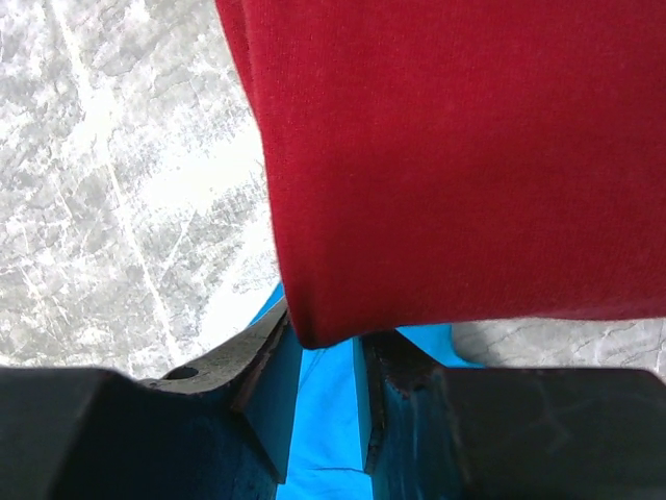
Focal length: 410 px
Is the blue cloth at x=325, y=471 less than 7.8 centimeters from the gripper's fingertips?
1: Yes
2: No
Answer: 2: No
